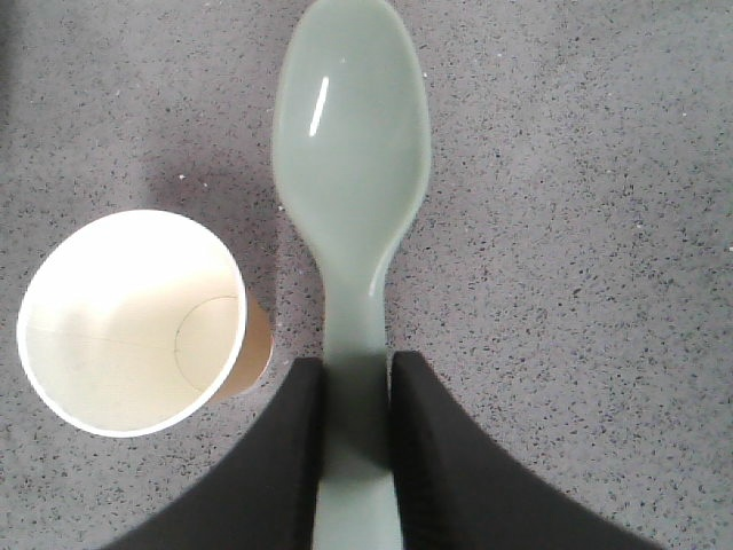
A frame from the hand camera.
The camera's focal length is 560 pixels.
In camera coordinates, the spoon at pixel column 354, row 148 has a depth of 0.142 m.
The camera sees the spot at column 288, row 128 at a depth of 0.146 m.
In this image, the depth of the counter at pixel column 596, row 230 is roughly 0.352 m.
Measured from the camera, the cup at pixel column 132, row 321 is 0.295 m away.
